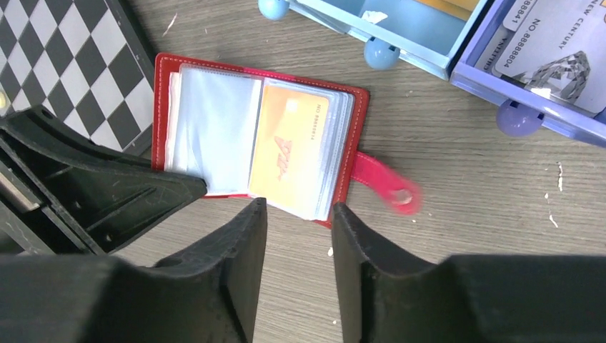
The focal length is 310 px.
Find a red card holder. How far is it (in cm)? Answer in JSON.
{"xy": [362, 169], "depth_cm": 21.8}
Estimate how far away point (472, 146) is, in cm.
18.9
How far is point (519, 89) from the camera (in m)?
0.111
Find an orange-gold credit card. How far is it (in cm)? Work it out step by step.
Position in the image: (293, 108)
Edges: (280, 206), (297, 91)
Apparent size = sqrt((297 - 280)**2 + (206 - 91)**2) = 116 px
Actual size ~ 8.6 cm
Distance from the camera = focal length * actual size / apparent size = 310 * 8.6 / 116 = 23.0 cm
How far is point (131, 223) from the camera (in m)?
0.216
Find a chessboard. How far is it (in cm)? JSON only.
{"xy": [76, 53], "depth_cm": 30.1}
